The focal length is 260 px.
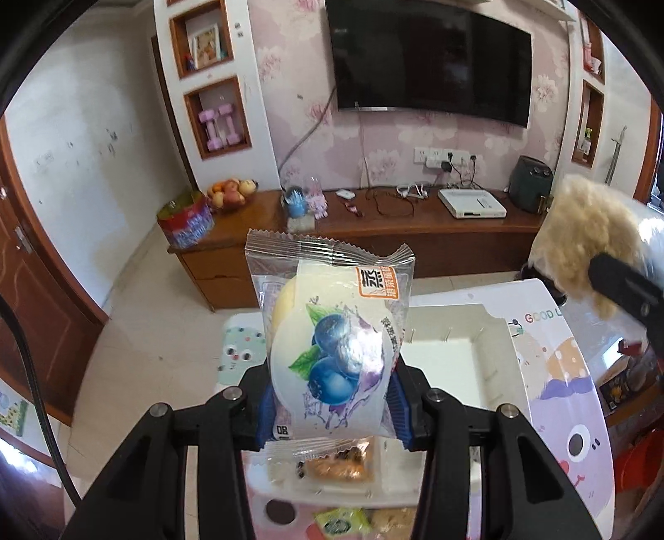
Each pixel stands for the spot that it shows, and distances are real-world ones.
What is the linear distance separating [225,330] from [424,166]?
130.4 centimetres

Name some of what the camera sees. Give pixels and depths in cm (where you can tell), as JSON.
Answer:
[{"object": "white box", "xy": [452, 374], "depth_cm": 33.3}, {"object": "blueberry cake packet", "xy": [330, 345], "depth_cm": 8.6}, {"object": "green-wrapped snack", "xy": [342, 524]}, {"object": "fluffy bun packet", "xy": [589, 233]}, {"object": "clear-wrapped brownish pastry", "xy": [336, 465]}]

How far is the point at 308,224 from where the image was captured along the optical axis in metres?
1.165

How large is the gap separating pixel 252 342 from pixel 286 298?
1.145ft

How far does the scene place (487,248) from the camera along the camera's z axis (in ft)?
3.791

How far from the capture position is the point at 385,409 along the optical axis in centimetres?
8.8

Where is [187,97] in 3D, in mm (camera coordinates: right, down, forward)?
(-678, -875, 831)

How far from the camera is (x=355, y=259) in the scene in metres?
0.111

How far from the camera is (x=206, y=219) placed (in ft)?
3.200

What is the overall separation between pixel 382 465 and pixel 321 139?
1317 mm

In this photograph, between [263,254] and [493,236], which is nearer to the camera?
[263,254]

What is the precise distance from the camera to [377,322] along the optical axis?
9.3 centimetres

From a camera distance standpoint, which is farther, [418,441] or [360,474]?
[360,474]

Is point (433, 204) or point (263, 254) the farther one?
point (433, 204)

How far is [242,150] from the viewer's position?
1.085m

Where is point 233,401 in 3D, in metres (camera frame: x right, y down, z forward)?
(-0.031, 0.038, 0.070)

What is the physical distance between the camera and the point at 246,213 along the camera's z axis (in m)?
1.088

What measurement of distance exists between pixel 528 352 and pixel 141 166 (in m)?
2.797
